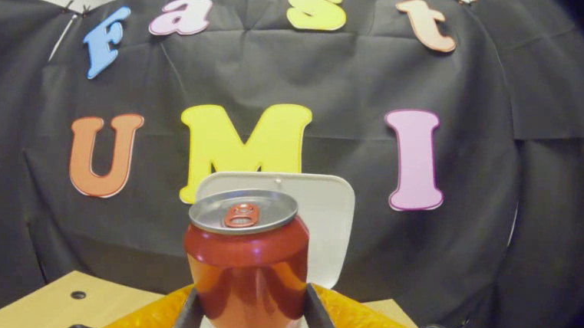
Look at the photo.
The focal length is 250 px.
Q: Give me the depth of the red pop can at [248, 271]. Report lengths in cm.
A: Approx. 8.8 centimeters
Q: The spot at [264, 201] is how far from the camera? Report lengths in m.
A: Approx. 0.123 meters
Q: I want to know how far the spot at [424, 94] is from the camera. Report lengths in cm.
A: Approx. 60.8 centimeters
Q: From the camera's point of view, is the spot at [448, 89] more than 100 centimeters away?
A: No
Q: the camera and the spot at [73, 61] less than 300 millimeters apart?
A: No
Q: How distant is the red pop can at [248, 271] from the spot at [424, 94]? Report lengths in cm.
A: Approx. 71.8 centimeters
